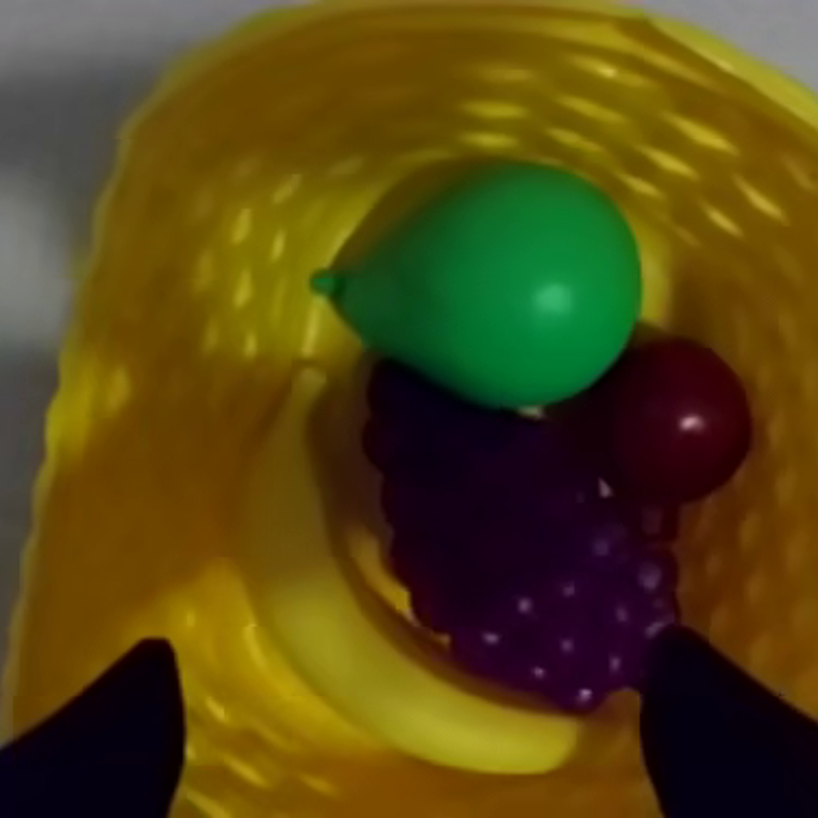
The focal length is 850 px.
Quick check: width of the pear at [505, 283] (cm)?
Close to 6.9 centimetres.

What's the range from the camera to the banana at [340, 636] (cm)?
Depth: 23.7 centimetres.

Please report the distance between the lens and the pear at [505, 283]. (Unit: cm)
19.7 centimetres from the camera.

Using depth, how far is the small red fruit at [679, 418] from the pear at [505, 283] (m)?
I get 0.062 metres.

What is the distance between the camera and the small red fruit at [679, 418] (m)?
Around 0.216 metres.

